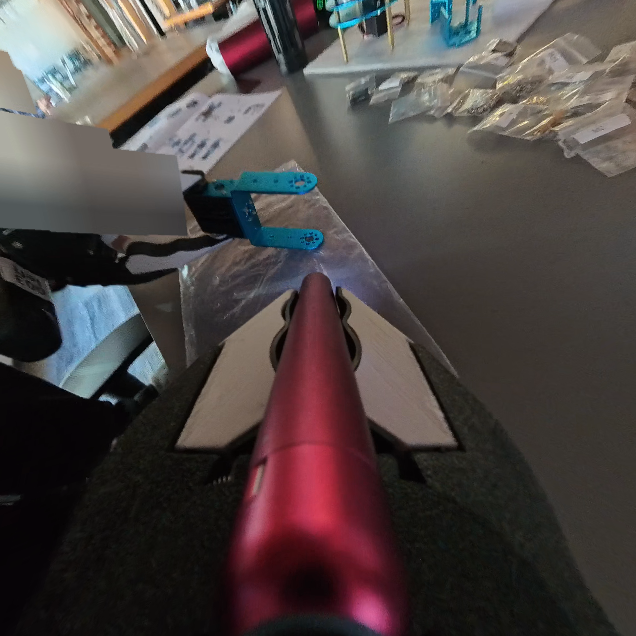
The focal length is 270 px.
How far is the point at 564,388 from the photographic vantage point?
0.131m

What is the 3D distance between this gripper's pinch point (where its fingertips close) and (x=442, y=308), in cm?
8.4

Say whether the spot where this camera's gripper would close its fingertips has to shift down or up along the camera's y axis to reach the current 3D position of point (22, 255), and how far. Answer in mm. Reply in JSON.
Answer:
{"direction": "up", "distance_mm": 33}

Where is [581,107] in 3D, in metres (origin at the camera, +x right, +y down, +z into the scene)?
(0.203, -0.163, 0.206)

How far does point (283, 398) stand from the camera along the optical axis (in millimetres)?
64

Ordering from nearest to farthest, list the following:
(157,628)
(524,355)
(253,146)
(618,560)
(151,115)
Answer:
(157,628) < (618,560) < (524,355) < (253,146) < (151,115)

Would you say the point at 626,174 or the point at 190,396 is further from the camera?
the point at 626,174

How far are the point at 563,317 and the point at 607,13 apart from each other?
0.338 m

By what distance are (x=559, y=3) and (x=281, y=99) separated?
353 mm

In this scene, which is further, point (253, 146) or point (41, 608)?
point (253, 146)

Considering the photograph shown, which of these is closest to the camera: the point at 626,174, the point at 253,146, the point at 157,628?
the point at 157,628

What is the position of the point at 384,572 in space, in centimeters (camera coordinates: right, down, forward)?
(1.0, 3.9, 4.1)

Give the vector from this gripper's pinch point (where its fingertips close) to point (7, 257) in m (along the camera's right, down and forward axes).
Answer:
(-0.236, -0.031, 0.051)

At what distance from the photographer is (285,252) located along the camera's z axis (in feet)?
0.826

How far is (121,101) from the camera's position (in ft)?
3.014

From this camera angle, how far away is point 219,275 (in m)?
0.270

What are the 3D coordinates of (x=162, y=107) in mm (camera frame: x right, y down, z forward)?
(-567, -770, 975)

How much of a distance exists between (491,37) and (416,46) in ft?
0.310

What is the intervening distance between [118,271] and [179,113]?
0.498m

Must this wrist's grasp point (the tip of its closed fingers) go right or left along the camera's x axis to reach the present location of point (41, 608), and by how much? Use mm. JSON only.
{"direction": "left", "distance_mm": 42}

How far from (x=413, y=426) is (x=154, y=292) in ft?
1.032

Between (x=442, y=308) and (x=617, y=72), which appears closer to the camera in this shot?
(x=442, y=308)

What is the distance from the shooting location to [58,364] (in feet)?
5.386

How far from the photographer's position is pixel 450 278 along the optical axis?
0.180m

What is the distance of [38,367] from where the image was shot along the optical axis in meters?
1.704

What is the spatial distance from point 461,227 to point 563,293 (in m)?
0.078

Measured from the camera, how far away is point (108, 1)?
417.5 cm
